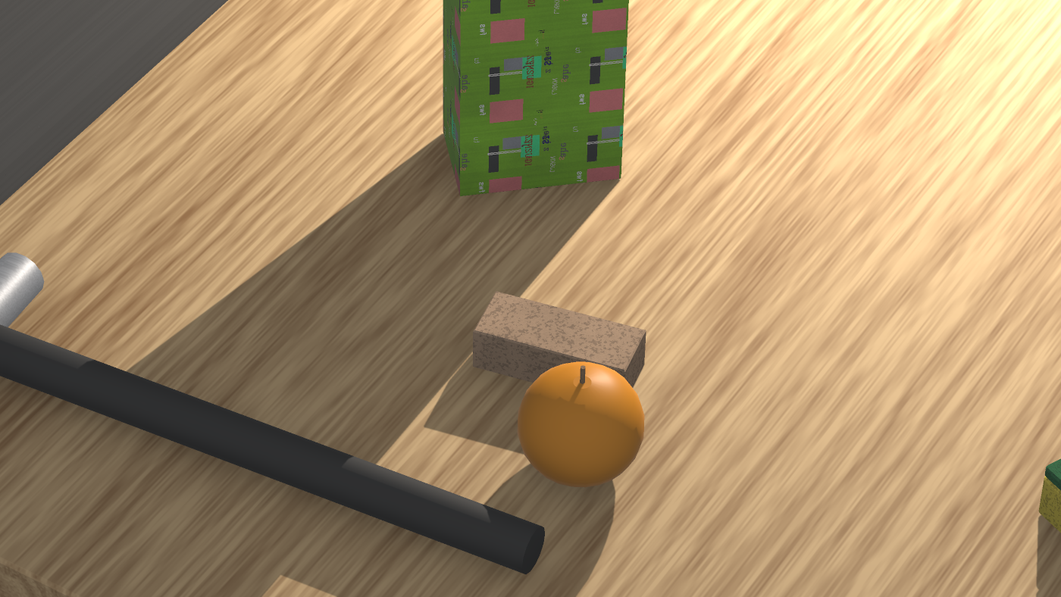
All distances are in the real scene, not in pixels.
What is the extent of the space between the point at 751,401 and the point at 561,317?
4.19 inches

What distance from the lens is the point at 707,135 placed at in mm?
1918

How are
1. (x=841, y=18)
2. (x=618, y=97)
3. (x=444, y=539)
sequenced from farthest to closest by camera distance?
(x=841, y=18)
(x=618, y=97)
(x=444, y=539)

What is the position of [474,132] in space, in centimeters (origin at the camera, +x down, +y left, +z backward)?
(-8.9, 3.0, -184.7)

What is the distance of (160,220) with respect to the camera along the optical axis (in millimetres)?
1859

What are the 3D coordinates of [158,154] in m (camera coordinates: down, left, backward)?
(-0.079, 0.205, -1.899)

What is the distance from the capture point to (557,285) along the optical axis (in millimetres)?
1825

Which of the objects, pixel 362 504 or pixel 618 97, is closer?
pixel 362 504

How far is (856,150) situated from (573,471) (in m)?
0.323

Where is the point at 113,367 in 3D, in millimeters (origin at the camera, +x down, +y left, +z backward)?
(35, 211, -1741)

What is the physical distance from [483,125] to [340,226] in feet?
0.311

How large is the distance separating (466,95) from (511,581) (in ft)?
0.963

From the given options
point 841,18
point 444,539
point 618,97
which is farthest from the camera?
point 841,18

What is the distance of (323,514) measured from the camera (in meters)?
1.700

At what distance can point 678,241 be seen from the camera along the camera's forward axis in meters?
1.853

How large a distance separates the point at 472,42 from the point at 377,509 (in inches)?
10.67

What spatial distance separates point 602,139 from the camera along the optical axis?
1.867 meters

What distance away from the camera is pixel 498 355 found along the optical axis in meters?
1.765

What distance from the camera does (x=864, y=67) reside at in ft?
6.447

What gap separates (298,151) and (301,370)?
0.174 meters

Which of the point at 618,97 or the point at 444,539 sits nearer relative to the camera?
the point at 444,539

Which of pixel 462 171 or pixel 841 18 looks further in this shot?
pixel 841 18

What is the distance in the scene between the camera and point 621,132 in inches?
73.48
